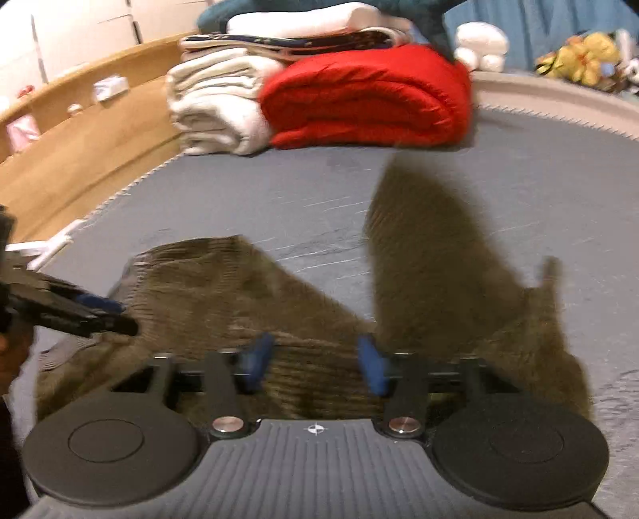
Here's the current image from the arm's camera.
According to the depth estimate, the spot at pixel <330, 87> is 64cm from the camera.
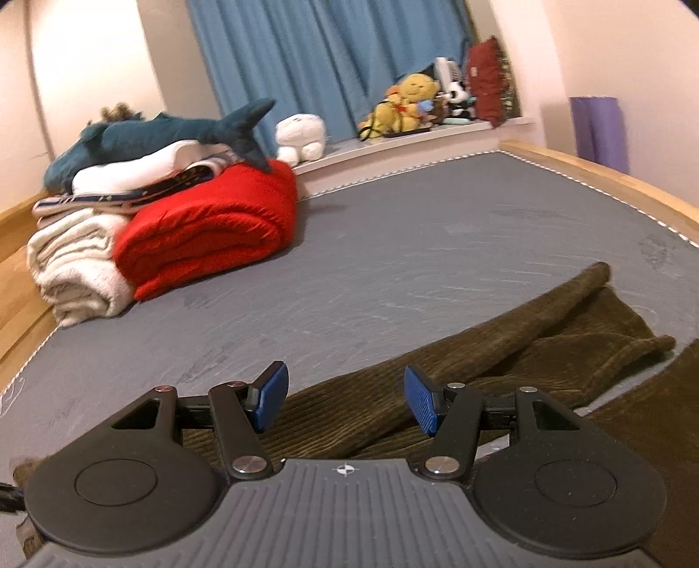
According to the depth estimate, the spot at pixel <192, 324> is 69cm from the camera.
